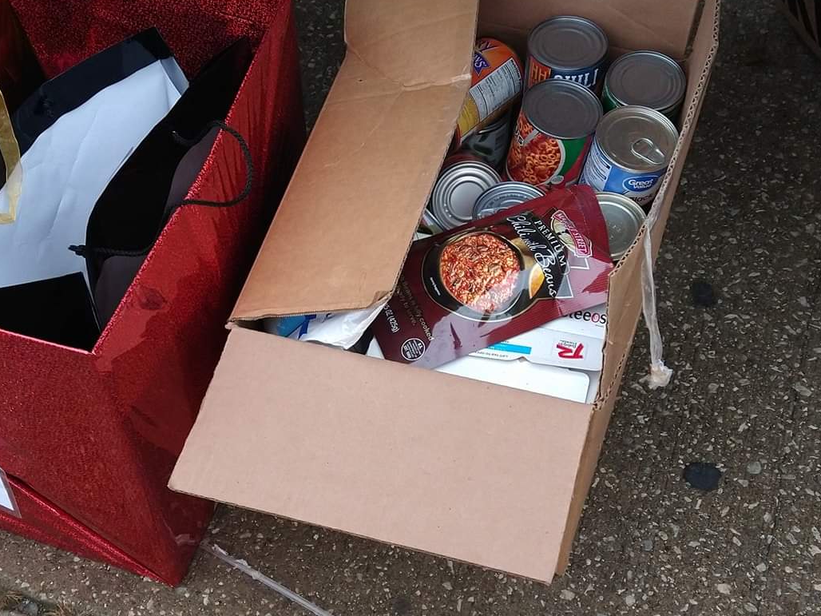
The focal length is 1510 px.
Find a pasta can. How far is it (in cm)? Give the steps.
Location: (553, 133)
Endpoints: (529, 184), (578, 84)
Span in pixels = √((578 - 529)² + (184 - 84)²) = 111 px
True span ≈ 9.3 cm
Distance = focal length · true span / span in pixels = 1510 · 9.3 / 111 = 126.5 cm
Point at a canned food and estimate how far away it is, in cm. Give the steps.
Location: (489, 85)
Endpoints: (462, 145), (506, 45)
Span in pixels = √((506 - 462)² + (145 - 45)²) = 109 px
True span ≈ 9.3 cm
Distance = focal length · true span / span in pixels = 1510 · 9.3 / 109 = 128.8 cm
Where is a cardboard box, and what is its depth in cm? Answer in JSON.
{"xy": [383, 190], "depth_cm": 113.4}
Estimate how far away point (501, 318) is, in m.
1.12
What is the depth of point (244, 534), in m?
1.30
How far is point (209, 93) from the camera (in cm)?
117.9
